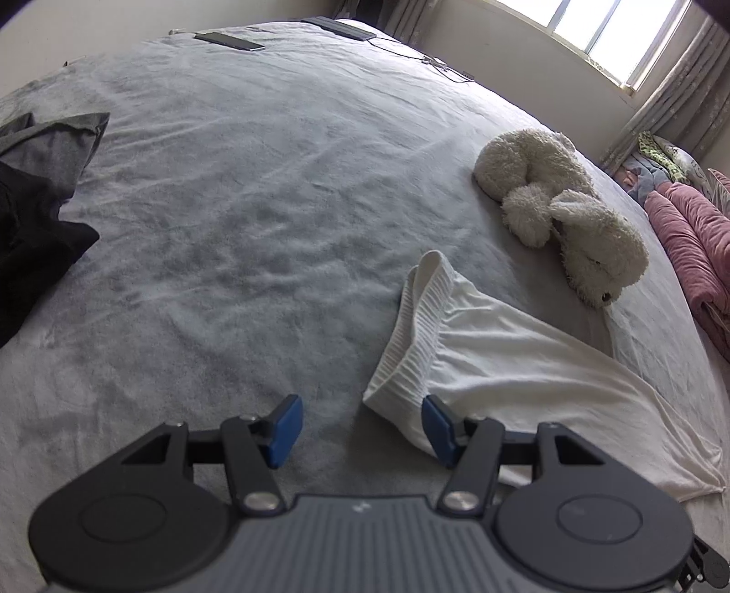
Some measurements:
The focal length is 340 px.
What's the depth to point <215, 338>? Use a full sentence.
The depth at point <215, 338> is 181 millimetres.
Range to point <537, 59>? Use a full sentence.
Along the camera's viewing axis, point <537, 59> is 1479 millimetres out.
If I'm looking through this camera, how far away is point <568, 199>? Use a full sentence.
From the lens, point <568, 199> is about 330 millimetres away.
